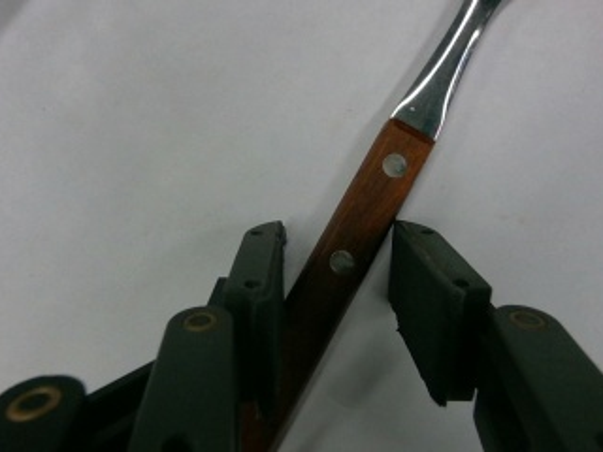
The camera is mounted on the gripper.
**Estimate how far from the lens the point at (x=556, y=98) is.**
105 mm

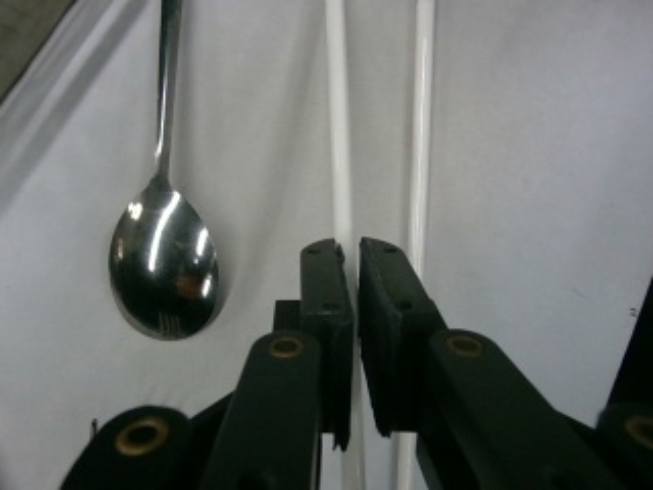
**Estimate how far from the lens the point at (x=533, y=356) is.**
155 mm

